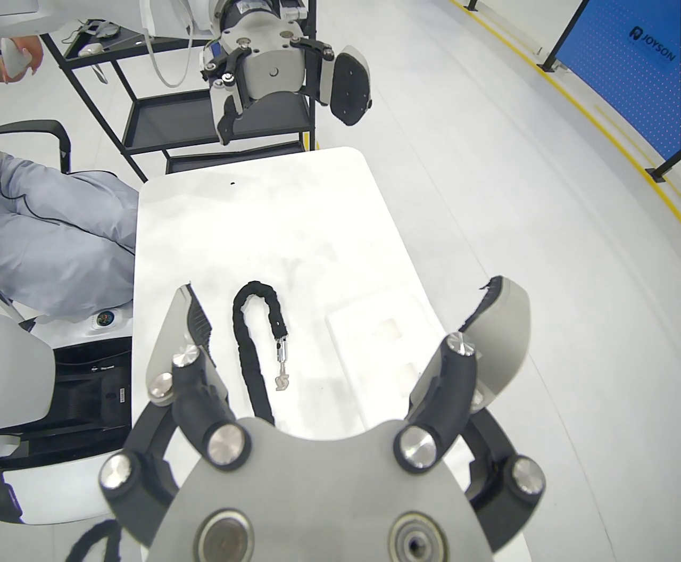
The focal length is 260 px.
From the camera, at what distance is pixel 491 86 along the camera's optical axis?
198.8cm

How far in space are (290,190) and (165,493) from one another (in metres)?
0.647

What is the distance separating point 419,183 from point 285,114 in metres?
0.819

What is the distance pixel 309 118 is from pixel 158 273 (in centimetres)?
82.7

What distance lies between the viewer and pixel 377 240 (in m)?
0.593

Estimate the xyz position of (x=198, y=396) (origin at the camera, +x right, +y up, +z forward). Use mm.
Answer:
(-38, -35, 71)

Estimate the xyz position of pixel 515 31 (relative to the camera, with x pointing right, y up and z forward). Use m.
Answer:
(1.987, 2.587, 2.442)

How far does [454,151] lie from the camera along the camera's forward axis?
1595mm

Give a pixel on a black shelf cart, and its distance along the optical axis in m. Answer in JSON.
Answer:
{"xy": [174, 122], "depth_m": 1.070}

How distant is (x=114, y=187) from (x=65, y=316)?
0.424 metres

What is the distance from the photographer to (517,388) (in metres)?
1.023

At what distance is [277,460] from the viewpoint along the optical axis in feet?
0.189

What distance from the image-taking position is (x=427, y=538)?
0.044m

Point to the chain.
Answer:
[282,380]

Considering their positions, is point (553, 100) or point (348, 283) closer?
point (348, 283)

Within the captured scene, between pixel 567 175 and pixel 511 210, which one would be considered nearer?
pixel 511 210

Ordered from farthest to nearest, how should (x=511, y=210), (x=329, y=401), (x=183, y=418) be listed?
(x=511, y=210)
(x=329, y=401)
(x=183, y=418)

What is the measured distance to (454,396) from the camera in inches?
2.71

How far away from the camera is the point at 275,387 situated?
46.1 centimetres
